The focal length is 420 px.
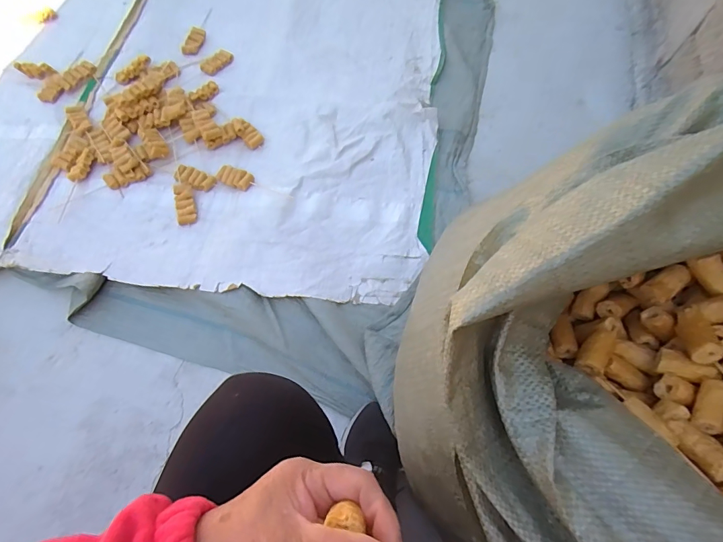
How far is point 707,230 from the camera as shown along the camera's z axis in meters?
0.273

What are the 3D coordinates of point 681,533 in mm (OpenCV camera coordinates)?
(177, 147, 253)

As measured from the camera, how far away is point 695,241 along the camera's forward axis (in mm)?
273

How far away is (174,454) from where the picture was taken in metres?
0.327

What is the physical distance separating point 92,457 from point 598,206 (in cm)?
81.4

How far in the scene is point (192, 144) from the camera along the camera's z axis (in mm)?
971

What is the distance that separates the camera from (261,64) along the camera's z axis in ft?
3.707

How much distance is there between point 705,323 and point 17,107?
1426mm

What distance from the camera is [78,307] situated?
0.759 metres

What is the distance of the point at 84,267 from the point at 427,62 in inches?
39.42

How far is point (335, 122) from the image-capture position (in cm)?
101.5

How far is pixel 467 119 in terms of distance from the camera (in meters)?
1.067

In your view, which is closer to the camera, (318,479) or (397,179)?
(318,479)

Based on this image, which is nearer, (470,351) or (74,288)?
(470,351)

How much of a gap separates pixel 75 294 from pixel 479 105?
103.8 centimetres

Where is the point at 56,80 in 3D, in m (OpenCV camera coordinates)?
(-0.815, -0.510, 1.039)

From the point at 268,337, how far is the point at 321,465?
55.3 centimetres

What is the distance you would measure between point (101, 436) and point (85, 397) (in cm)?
8.1

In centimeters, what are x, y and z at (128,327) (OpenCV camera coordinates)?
(-45.0, 11.0, 76.3)

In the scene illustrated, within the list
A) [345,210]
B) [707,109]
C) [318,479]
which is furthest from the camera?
[345,210]

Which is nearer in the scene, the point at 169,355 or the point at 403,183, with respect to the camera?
the point at 169,355

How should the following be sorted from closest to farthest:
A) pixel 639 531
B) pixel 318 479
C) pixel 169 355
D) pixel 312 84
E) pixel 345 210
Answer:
pixel 318 479, pixel 639 531, pixel 169 355, pixel 345 210, pixel 312 84

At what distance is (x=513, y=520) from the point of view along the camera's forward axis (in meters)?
0.274
